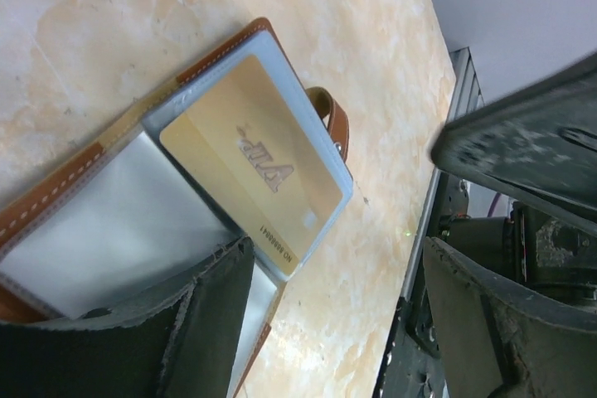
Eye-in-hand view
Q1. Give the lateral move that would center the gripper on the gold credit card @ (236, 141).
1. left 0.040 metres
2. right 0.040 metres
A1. 1. left 0.040 metres

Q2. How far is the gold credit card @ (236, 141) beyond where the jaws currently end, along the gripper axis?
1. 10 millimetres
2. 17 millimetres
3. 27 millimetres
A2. 3. 27 millimetres

